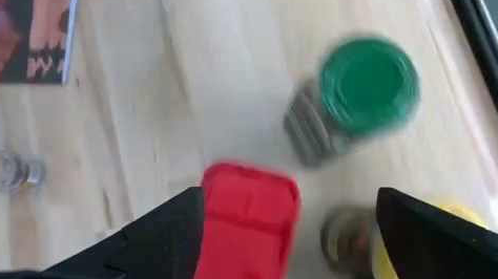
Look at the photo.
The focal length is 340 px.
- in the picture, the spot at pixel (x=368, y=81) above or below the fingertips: above
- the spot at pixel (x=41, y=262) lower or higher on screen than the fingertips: lower
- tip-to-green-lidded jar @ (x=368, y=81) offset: 3.7 cm right, 2.8 cm up, 5.5 cm forward
